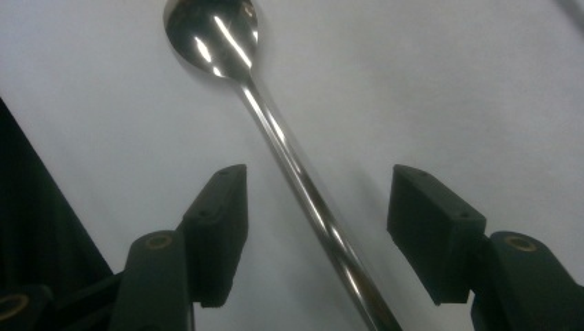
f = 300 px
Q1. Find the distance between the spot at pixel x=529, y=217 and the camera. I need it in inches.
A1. I'd estimate 4.8 in.

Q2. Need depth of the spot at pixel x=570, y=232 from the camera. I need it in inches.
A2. Depth: 4.7 in.

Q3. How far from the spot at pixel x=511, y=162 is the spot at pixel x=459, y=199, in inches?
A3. That's roughly 2.7 in.

